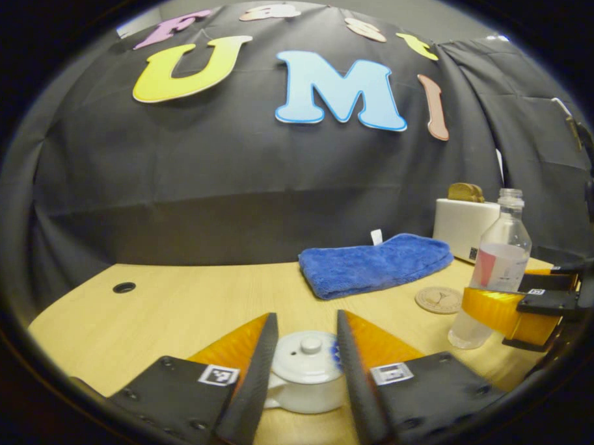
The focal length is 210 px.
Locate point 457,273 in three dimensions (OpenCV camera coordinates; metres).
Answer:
(0.364, 0.132, 0.354)

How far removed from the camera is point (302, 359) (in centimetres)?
10.8

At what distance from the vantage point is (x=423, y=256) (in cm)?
41.1

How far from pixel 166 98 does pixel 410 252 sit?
76.2cm

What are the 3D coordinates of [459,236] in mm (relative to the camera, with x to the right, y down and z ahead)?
(422, 41, 419)

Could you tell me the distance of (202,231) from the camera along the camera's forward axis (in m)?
0.460

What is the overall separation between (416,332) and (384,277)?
155 millimetres

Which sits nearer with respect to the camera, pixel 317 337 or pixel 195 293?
pixel 317 337

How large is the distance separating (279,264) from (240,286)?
143 millimetres

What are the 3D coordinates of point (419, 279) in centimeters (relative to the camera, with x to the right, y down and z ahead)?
(25.5, 13.6, 36.6)

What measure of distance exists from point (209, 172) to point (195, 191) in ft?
0.200

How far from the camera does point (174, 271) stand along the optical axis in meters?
0.435

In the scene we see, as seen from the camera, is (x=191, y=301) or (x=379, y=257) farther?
(x=379, y=257)

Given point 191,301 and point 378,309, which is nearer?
point 378,309

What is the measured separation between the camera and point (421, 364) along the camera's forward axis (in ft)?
0.180

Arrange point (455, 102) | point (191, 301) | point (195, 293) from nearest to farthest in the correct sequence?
point (191, 301)
point (195, 293)
point (455, 102)

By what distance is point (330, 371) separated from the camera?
9.5 cm

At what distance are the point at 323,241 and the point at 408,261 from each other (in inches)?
8.53

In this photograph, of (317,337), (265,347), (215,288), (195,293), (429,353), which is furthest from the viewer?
(215,288)

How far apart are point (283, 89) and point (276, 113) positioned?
8.9 centimetres

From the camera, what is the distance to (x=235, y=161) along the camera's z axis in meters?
0.446

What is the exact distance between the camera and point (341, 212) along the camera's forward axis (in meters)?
0.512

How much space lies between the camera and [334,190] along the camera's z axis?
498 mm
